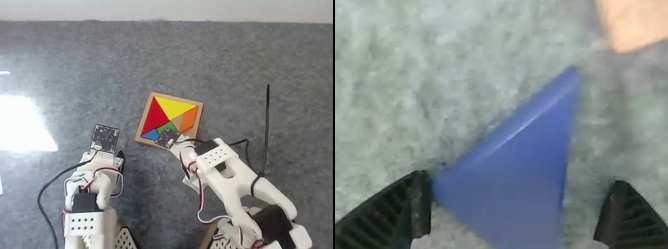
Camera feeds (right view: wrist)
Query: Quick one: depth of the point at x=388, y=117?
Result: ~10.6cm
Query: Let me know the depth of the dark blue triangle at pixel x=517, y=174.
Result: ~10.9cm
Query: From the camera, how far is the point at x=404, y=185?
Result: ~10.9cm
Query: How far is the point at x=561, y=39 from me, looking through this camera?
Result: ~10.0cm
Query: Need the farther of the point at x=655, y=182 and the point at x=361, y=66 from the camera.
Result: the point at x=655, y=182
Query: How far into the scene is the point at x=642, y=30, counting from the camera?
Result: ~9.0cm
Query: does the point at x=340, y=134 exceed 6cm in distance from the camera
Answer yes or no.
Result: yes
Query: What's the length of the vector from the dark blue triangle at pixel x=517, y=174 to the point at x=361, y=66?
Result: ~4.7cm
